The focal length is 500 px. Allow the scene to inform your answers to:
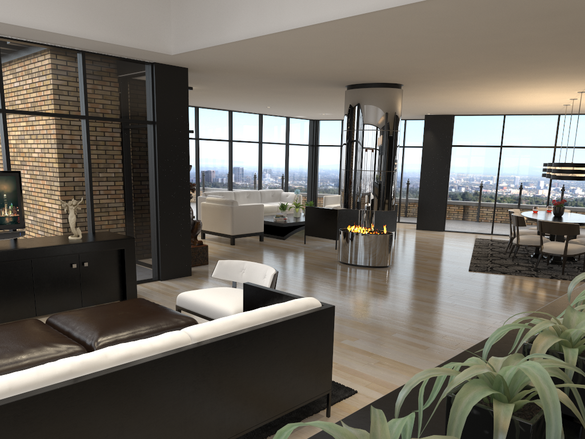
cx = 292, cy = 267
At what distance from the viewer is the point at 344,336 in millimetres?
4750

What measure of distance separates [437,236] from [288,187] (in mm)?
4472

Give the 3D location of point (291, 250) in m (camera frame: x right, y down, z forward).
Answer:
(-0.03, -0.31, 9.20)

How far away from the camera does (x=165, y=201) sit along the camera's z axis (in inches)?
258

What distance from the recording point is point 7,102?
514cm

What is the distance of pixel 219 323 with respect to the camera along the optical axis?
2571mm

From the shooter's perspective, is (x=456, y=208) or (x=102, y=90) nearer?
(x=102, y=90)

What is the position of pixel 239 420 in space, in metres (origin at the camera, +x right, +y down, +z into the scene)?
(-0.28, 0.81, 2.66)

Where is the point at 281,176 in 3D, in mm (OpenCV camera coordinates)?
(-287, -2482, 13688)

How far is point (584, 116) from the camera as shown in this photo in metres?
10.8

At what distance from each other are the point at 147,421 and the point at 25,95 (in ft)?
14.6

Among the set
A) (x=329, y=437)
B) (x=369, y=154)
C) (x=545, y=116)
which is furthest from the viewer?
(x=545, y=116)

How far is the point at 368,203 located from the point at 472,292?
82.0 inches

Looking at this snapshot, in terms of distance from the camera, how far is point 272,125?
13.1 meters

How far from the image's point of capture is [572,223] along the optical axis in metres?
7.87

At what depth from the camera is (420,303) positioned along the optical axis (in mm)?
5935

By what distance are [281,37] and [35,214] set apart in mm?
3234

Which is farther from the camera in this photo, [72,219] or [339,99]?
[339,99]

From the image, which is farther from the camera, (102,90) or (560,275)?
(560,275)

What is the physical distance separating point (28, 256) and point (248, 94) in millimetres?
5364

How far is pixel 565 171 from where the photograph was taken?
25.3ft

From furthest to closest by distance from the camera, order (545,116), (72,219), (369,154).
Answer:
1. (545,116)
2. (369,154)
3. (72,219)

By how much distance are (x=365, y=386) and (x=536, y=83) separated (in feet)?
18.2
